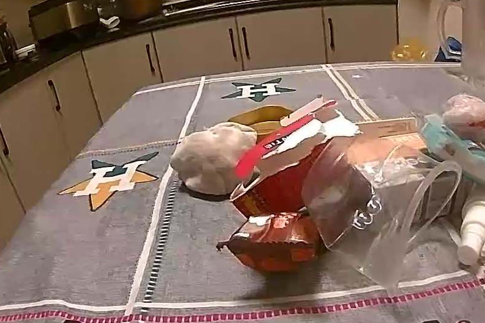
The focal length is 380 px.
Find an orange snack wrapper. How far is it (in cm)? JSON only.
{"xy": [275, 239], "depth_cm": 18.4}
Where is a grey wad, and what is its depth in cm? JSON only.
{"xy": [211, 160], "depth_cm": 27.5}
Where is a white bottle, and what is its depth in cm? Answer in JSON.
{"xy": [482, 224], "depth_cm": 19.6}
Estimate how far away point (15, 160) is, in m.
1.035
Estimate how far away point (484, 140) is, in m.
0.236
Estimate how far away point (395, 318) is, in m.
0.177
